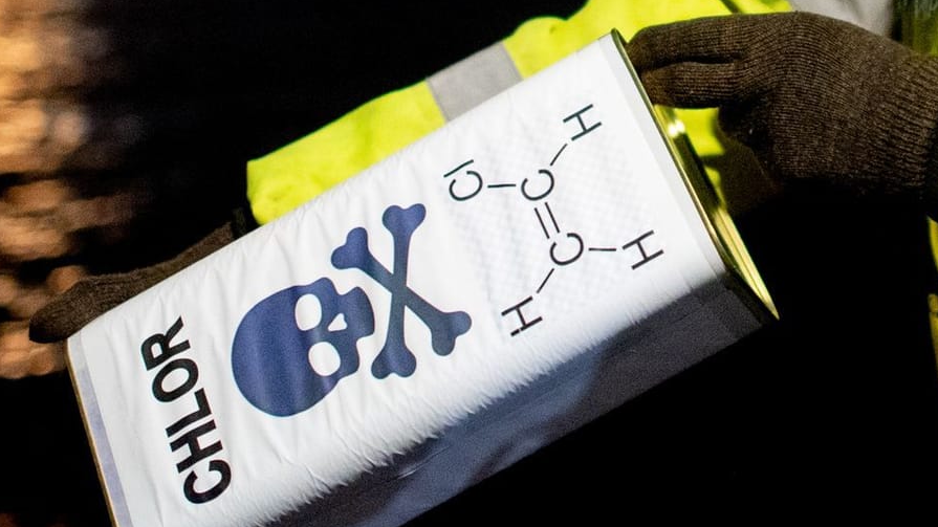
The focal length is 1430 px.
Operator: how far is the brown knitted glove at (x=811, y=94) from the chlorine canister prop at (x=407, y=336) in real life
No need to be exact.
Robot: 22 cm
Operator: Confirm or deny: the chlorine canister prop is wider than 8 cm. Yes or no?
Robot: yes
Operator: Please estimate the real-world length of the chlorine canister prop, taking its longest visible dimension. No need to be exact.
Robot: 30 cm
